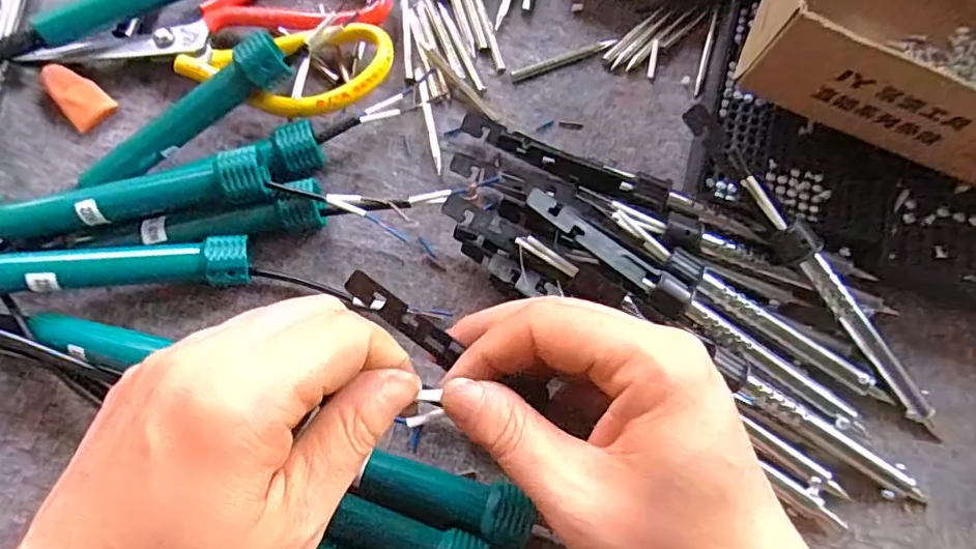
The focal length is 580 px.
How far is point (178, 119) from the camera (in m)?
0.280
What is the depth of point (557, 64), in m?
0.326
